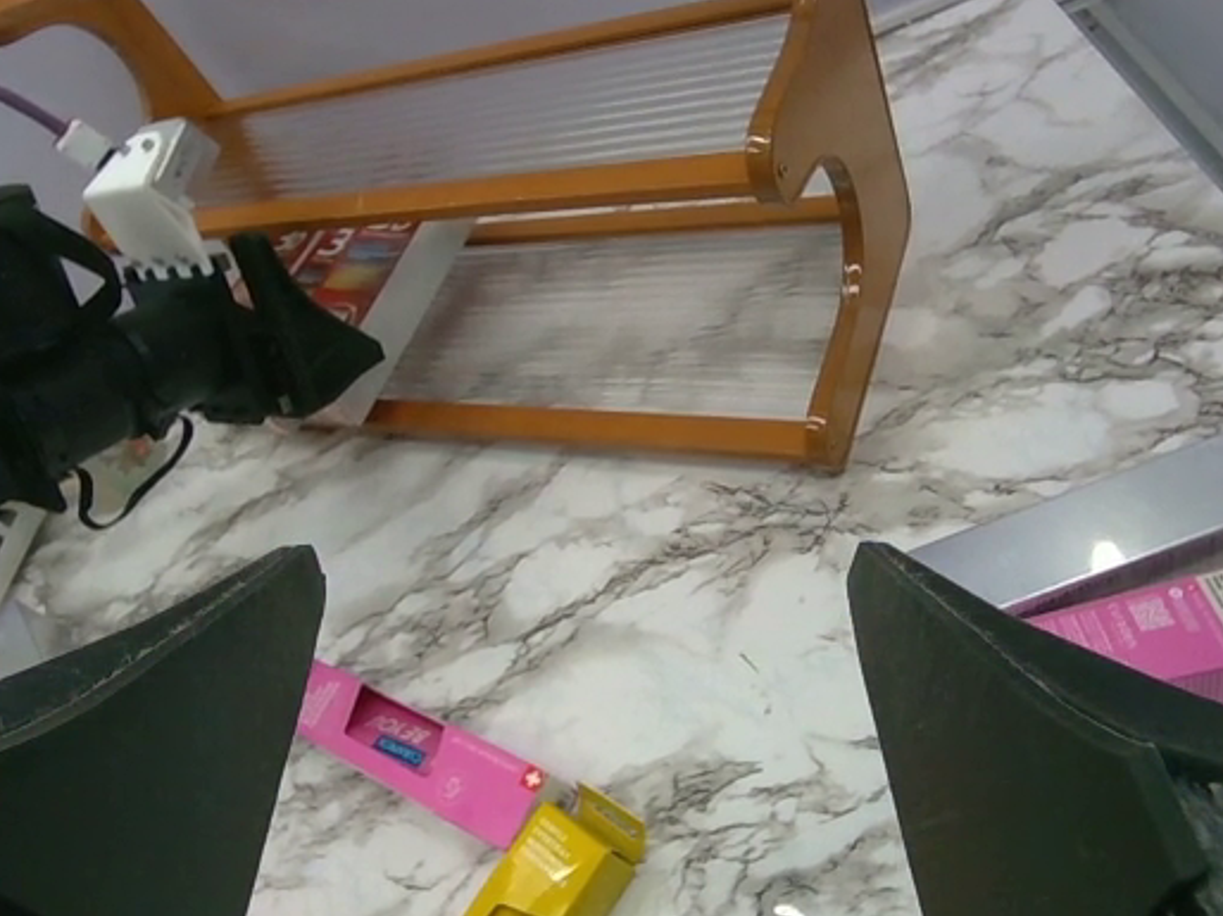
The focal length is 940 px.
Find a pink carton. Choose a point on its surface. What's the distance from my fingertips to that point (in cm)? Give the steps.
Where the fingertips would meet: at (579, 569), depth ≈ 14.9 cm
Pink carton: at (465, 779), depth ≈ 41.2 cm
Ahead = object depth - fingertip depth = 41.2 - 14.9 = 26.3 cm
Right of the fingertips ≈ -6.2 cm
Down from the fingertips ≈ 12.8 cm
Straight-line distance = sqrt(ahead^2 + right^2 + down^2) = sqrt(26.3^2 + (-6.2)^2 + 12.8^2) = 29.9 cm
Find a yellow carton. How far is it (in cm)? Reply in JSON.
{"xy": [567, 869], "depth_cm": 36.8}
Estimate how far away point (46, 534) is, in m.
0.730
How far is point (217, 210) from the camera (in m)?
0.571
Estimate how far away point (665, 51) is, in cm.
47.4
